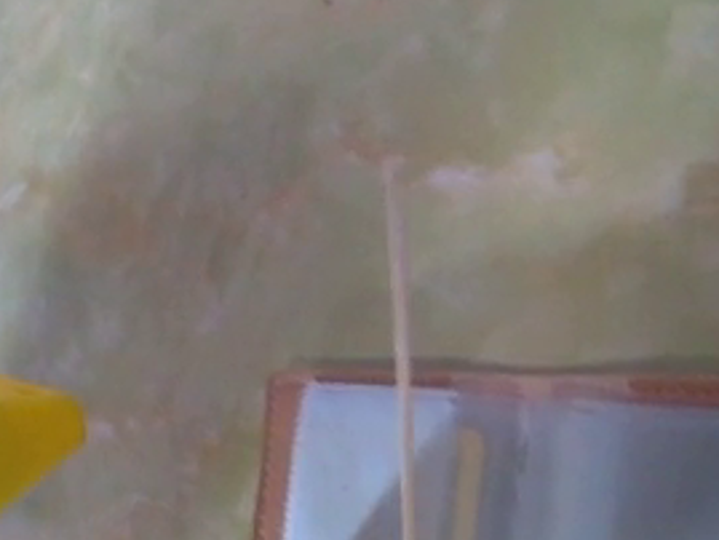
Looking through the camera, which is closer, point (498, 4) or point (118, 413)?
point (498, 4)

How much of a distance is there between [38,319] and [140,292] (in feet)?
0.225

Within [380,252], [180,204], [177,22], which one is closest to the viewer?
[380,252]

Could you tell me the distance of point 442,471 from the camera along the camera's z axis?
20.2 centimetres

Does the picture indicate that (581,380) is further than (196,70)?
No

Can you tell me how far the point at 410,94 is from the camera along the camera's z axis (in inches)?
9.36

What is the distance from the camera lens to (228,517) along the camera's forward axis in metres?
0.259

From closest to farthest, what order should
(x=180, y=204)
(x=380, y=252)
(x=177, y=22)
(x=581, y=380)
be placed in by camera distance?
(x=581, y=380), (x=380, y=252), (x=180, y=204), (x=177, y=22)

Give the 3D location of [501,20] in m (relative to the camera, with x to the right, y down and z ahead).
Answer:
(0.030, -0.051, 0.221)

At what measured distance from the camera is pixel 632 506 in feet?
0.562

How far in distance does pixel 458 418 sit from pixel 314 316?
5.6 centimetres

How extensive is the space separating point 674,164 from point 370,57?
0.093 meters

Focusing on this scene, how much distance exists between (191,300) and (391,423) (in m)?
0.097

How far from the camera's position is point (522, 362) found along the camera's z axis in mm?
197

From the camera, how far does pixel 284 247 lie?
26.3 centimetres

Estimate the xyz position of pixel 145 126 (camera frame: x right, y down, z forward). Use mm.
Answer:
(-65, -43, 329)

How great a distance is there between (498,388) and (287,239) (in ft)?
0.272

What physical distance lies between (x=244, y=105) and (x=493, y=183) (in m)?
0.099

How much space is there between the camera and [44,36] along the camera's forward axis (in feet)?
1.324

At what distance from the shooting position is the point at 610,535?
6.79 inches

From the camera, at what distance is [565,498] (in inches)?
7.13

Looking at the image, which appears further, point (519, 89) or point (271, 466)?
point (271, 466)

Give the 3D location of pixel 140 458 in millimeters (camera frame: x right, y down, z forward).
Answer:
(-62, 54, 296)
